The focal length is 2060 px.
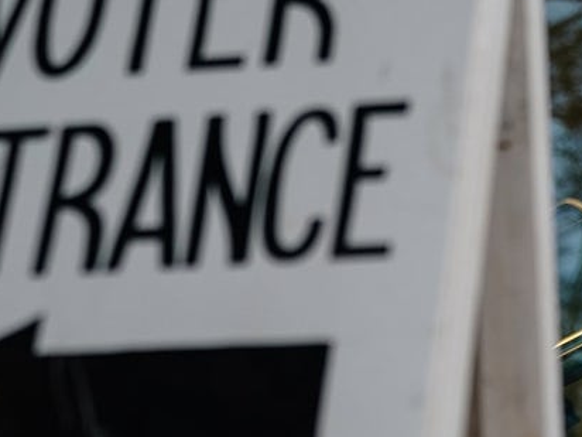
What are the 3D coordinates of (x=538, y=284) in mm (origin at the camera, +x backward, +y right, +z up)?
(-1620, 195, -53)

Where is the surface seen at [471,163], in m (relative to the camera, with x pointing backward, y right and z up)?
(-1.50, 0.13, 0.04)

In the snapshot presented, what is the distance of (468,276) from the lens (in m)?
1.48

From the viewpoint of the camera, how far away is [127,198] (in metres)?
1.57

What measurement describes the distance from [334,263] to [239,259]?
0.24ft

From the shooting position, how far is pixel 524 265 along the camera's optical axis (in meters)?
1.63

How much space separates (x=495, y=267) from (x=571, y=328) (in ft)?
3.69

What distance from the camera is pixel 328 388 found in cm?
144

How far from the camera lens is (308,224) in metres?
1.50

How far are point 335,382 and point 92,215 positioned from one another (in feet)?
0.83

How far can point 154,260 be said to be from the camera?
1.54m

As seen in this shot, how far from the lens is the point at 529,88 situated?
166 cm

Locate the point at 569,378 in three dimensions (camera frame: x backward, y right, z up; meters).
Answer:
(-2.73, 0.37, -0.21)

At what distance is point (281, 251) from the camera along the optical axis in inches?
59.1

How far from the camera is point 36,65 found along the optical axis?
5.43ft
